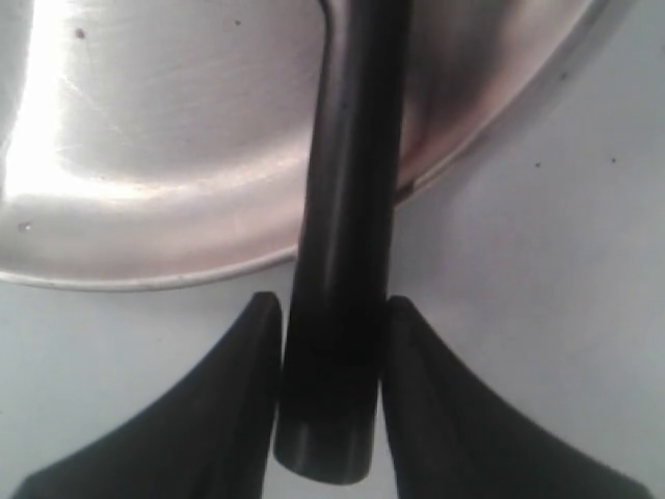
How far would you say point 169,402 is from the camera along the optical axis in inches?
3.00

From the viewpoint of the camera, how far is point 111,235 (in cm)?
13.9

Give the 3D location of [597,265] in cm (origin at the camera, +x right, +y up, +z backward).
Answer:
(7.1, -1.0, -13.7)

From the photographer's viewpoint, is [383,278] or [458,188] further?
[458,188]

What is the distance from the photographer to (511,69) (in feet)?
0.38

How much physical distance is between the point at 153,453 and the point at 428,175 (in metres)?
0.08

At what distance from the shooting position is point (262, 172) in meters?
0.14

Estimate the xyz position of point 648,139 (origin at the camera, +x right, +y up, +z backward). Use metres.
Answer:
(0.078, 0.021, -0.126)

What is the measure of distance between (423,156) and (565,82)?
38mm

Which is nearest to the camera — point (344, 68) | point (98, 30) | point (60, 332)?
point (344, 68)

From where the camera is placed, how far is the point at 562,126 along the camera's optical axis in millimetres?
127

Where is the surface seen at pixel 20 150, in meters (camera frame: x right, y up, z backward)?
(-0.083, 0.021, -0.138)

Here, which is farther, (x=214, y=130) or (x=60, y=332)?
(x=60, y=332)

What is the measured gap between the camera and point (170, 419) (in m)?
0.07

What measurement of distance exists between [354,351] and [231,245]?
45 millimetres

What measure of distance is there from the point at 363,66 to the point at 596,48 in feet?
0.19

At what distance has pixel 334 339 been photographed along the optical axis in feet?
0.36

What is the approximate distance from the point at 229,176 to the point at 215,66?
0.091ft

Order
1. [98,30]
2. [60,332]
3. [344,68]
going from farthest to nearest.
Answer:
[60,332], [98,30], [344,68]

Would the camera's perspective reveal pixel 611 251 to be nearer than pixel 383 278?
No

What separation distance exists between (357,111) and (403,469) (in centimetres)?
6.8

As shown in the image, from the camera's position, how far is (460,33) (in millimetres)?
119

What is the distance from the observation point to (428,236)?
139 mm
